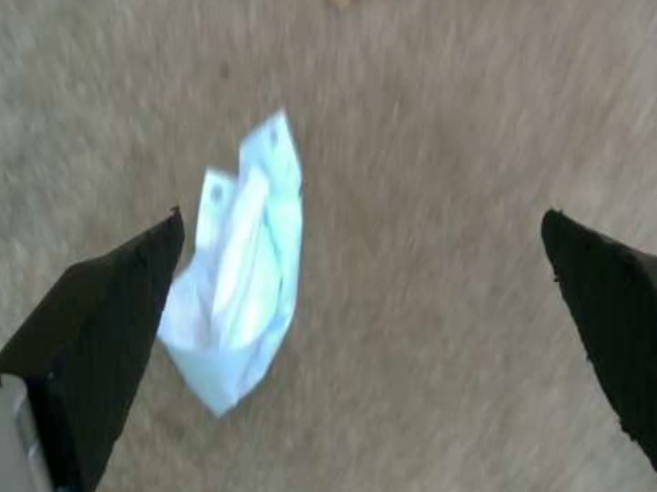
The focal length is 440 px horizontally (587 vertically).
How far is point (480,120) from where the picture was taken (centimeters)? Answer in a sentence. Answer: The depth of point (480,120) is 26.1 cm.
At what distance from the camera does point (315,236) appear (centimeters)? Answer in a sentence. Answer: Looking through the camera, point (315,236) is about 26.8 cm away.
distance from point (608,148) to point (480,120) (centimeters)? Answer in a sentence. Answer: The distance of point (608,148) from point (480,120) is about 7.5 cm.
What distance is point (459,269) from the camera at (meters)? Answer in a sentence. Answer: Seen from the camera, point (459,269) lies at a depth of 0.260 m.
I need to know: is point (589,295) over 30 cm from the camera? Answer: No.
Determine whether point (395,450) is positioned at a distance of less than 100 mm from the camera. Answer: No.
